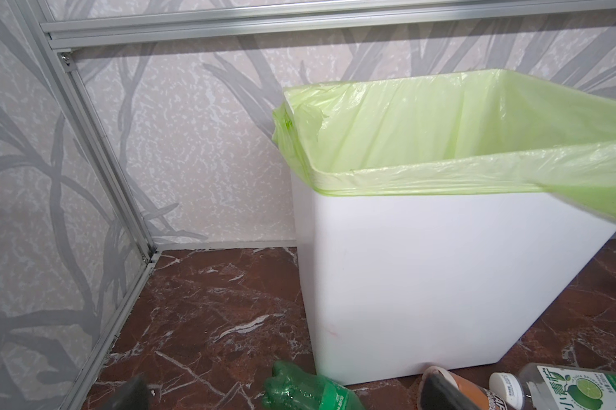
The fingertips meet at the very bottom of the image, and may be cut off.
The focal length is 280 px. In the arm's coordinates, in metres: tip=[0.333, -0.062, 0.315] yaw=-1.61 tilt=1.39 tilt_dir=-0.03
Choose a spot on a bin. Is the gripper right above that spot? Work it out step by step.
Bin: pixel (426, 279)
Going straight down, the gripper lands: below the image
Error right in the image ≈ 0.130 m
Error up in the image ≈ 0.134 m
Image right, in the arm's axes = (cos(yaw), sin(yaw)) = (cos(-1.61), sin(-1.61)) = (-0.039, -0.999)
Image up, in the arm's axes = (-sin(yaw), cos(yaw)) = (0.999, -0.039)
Move = error right × image right + error up × image up = 0.130 × (-0.039, -0.999) + 0.134 × (0.999, -0.039) = (0.129, -0.135) m
New position = tip + move = (0.333, -0.062) + (0.129, -0.135) = (0.462, -0.197) m
Length of the move = √(0.129² + (-0.135)²) = 0.187 m
Lined up (within 0.02 m)? 0.187 ≥ 0.02, so no
